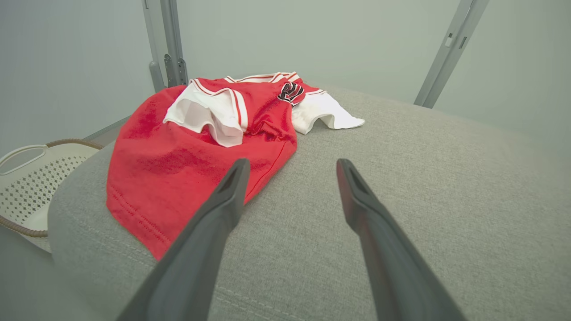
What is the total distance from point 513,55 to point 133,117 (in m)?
0.979

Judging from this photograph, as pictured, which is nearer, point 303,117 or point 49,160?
point 303,117

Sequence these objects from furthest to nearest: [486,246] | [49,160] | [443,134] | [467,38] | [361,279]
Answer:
[467,38]
[49,160]
[443,134]
[486,246]
[361,279]

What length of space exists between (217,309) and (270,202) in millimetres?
98

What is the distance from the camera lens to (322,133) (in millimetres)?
316

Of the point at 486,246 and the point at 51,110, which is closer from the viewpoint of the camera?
the point at 486,246

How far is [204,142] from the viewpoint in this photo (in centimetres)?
22.5

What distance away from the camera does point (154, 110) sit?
0.955 feet

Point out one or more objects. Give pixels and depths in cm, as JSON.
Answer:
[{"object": "shirt", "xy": [187, 155], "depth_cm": 21.7}]

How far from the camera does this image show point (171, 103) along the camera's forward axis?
0.303 metres

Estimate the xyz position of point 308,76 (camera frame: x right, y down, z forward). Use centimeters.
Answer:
(8.8, -29.9, 83.5)

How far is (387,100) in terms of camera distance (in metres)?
0.474

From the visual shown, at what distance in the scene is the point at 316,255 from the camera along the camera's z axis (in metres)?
0.191

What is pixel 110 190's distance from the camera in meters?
0.212

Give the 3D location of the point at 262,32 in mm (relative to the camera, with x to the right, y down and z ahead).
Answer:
(-84, -447, 800)

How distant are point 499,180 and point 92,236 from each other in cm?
47.0

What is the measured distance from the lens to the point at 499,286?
0.585 ft

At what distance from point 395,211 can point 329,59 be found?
685mm
